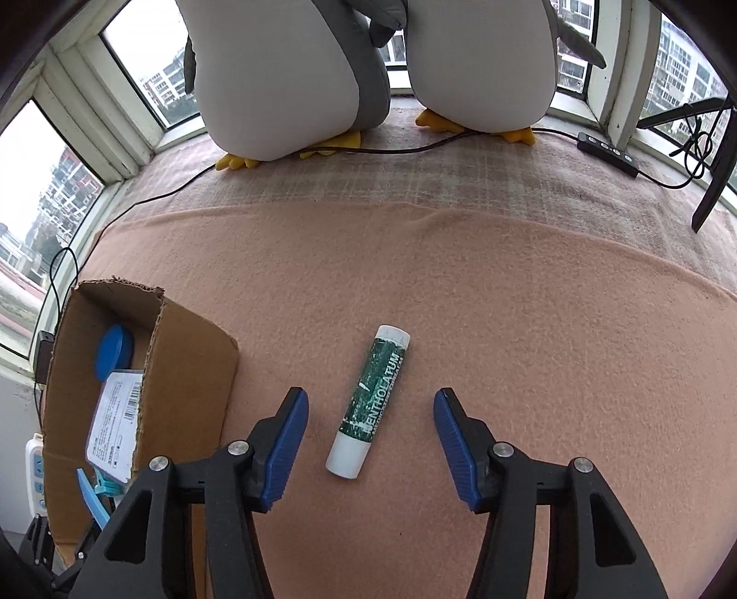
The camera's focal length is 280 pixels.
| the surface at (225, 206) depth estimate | 0.21 m |
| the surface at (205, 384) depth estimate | 0.12 m |
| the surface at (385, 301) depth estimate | 0.15 m |
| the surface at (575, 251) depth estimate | 0.14 m |
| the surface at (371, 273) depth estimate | 0.16 m |
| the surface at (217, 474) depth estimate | 0.06 m |
